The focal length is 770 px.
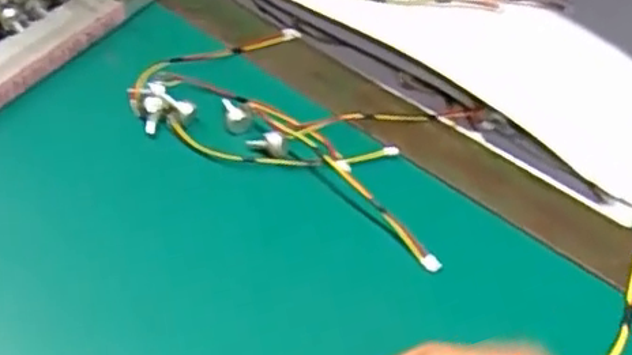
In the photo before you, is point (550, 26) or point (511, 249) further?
point (550, 26)

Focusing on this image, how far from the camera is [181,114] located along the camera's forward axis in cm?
49.7

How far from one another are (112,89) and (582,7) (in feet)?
1.21

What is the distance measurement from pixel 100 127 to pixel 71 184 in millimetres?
41

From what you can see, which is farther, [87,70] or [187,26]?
[187,26]

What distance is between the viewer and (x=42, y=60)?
500 mm

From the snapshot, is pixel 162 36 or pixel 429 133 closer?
pixel 429 133

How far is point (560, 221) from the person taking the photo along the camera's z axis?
0.50m

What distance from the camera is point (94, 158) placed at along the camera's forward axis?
48.5 cm

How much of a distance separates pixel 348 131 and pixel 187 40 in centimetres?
15.3

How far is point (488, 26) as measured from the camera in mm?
582

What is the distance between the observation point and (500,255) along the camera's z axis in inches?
19.01

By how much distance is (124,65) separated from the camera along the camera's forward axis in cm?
53.0

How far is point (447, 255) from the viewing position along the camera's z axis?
1.601 ft

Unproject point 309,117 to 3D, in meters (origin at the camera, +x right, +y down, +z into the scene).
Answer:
(-0.004, -0.040, 0.514)

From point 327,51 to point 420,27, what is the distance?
72 mm

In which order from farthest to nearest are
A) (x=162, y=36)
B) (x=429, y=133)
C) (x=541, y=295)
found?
1. (x=162, y=36)
2. (x=429, y=133)
3. (x=541, y=295)

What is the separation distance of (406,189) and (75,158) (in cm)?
21.1

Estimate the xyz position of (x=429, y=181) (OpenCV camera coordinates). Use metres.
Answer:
(0.073, 0.002, 0.500)

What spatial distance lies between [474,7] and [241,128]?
0.705 ft

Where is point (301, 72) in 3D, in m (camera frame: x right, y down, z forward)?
(-0.011, -0.077, 0.561)

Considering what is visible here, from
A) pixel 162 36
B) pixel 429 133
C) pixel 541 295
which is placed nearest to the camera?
pixel 541 295

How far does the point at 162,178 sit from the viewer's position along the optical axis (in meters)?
0.49
